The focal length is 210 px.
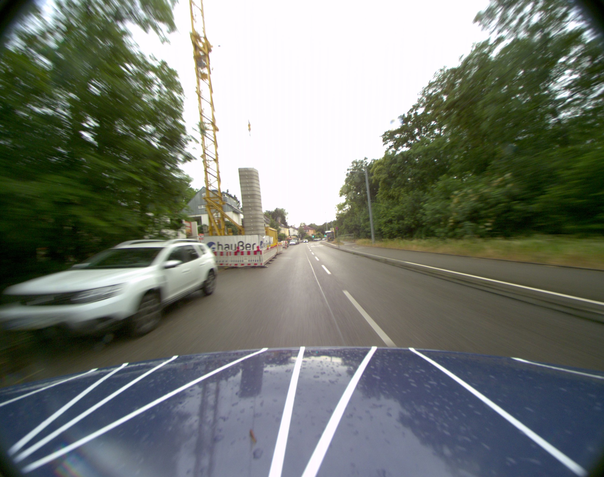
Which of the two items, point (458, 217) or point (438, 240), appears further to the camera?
point (438, 240)

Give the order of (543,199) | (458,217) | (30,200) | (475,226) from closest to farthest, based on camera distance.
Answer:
1. (30,200)
2. (543,199)
3. (475,226)
4. (458,217)

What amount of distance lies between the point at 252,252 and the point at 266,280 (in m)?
3.82

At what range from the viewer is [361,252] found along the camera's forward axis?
59.3ft

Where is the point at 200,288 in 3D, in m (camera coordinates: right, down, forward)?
(-2.81, 1.29, 5.77)

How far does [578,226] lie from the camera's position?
26.2 ft

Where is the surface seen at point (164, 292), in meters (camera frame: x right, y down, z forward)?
(-2.77, 1.04, 4.24)

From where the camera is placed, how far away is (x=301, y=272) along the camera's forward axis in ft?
34.3

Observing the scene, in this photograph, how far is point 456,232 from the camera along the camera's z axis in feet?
41.7

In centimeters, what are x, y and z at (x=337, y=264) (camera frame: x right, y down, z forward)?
(206, 142, 1270)

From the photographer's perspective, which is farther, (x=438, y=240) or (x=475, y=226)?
(x=438, y=240)

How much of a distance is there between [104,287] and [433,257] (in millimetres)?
12739

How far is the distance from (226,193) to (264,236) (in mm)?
37464

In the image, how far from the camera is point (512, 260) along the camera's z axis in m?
7.78

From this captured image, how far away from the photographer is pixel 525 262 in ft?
24.0

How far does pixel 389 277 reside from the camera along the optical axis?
26.9ft

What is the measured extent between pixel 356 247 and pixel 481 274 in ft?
60.9

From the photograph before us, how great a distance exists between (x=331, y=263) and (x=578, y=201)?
1037 cm

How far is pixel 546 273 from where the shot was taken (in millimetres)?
6165

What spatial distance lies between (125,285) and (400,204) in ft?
79.4

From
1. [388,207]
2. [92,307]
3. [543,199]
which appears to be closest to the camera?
[92,307]

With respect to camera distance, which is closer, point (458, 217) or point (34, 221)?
point (34, 221)

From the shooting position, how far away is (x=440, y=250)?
1219cm
